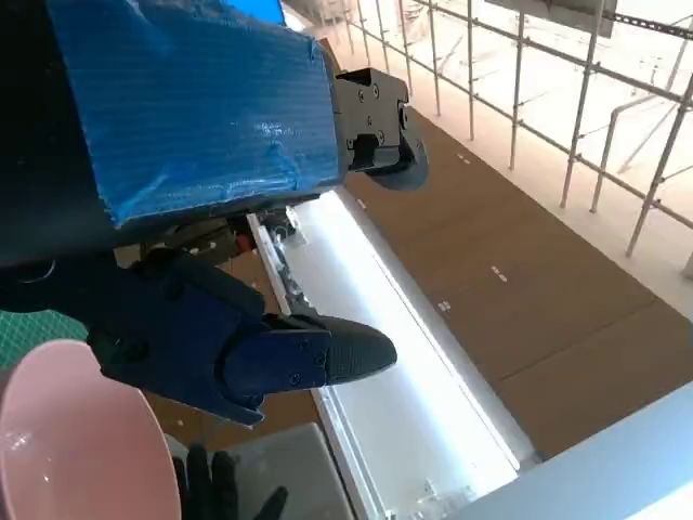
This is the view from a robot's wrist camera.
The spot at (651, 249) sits 2.346 meters from the camera.
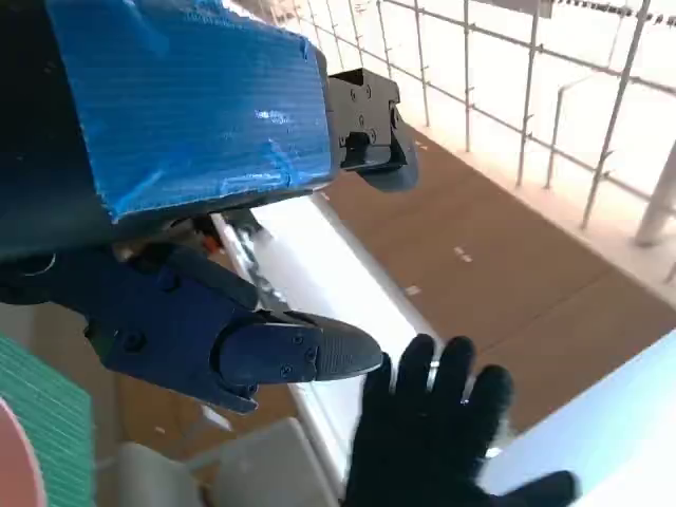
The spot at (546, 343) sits 1.666 meters from the camera.
